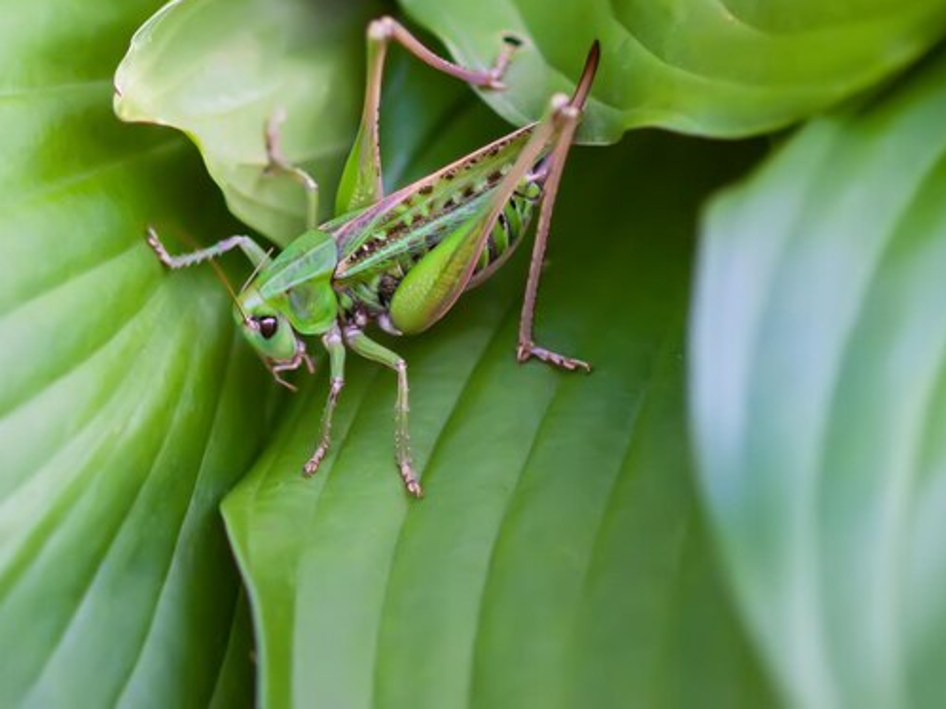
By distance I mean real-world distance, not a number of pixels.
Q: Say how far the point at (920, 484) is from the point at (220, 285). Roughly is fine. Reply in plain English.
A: The Euclidean distance from the point at (920, 484) to the point at (220, 285) measures 0.07 m.
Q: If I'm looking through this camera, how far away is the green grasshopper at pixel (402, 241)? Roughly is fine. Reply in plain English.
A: The camera's distance to the green grasshopper at pixel (402, 241) comes out to 0.15 m.
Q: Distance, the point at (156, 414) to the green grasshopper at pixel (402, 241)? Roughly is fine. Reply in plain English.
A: The distance of the point at (156, 414) from the green grasshopper at pixel (402, 241) is about 0.03 m.
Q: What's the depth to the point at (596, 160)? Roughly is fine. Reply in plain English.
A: Seen from the camera, the point at (596, 160) lies at a depth of 0.14 m.
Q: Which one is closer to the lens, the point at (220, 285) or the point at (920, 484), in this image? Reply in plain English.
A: Between the point at (220, 285) and the point at (920, 484), the one more in the foreground is the point at (920, 484).
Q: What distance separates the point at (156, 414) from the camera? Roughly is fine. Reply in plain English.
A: The point at (156, 414) appears at a camera distance of 0.14 m.
